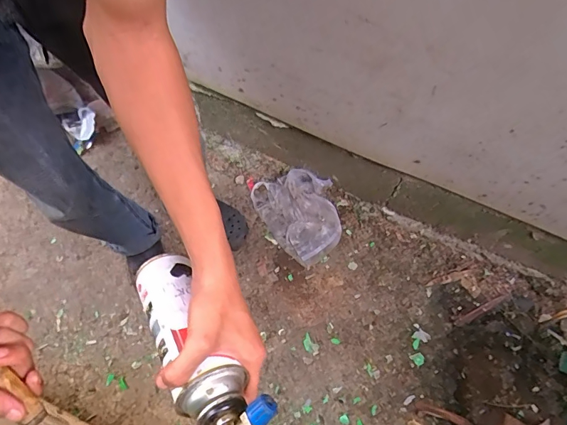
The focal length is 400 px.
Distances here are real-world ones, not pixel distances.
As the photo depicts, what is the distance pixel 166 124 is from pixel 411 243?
0.841 m

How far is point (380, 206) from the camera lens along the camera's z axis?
1073mm

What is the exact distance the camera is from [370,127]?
0.783 m

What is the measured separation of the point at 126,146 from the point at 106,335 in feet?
1.728

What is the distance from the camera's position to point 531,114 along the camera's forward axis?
1.890ft

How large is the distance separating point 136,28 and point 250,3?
35.0 cm

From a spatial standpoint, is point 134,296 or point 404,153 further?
point 134,296

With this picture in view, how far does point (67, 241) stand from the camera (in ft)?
3.641

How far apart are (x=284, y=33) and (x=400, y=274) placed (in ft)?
2.195

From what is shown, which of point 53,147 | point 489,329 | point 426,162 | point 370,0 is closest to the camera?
point 370,0

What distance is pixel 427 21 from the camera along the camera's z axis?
526 millimetres

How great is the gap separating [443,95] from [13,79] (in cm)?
61.7

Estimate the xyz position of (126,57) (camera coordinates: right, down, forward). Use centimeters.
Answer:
(-14.0, -13.9, 36.8)

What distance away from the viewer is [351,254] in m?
1.071

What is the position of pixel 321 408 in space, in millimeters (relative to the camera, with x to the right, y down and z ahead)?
(90, 464, 954)

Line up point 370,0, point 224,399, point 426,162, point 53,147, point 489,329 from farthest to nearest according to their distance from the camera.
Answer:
point 489,329, point 426,162, point 53,147, point 370,0, point 224,399

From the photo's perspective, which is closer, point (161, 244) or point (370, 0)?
point (370, 0)

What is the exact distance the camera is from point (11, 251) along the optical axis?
1.114 metres

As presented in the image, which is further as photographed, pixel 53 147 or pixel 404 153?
pixel 404 153

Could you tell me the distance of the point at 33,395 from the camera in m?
0.342

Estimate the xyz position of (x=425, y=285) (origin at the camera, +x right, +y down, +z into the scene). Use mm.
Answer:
(369, 190, 1039)

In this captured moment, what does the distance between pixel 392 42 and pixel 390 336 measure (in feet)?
2.309

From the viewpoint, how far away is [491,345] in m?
0.990
